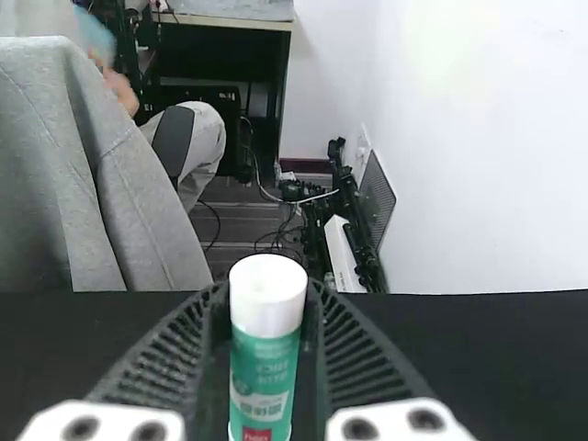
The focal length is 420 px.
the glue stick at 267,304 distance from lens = 11.4 centimeters
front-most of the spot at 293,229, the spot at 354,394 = the spot at 354,394
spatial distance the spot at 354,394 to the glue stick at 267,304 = 3.5 centimeters
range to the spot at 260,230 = 152.4 centimeters
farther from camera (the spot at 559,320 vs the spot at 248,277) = the spot at 559,320
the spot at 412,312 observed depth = 47.2 centimeters
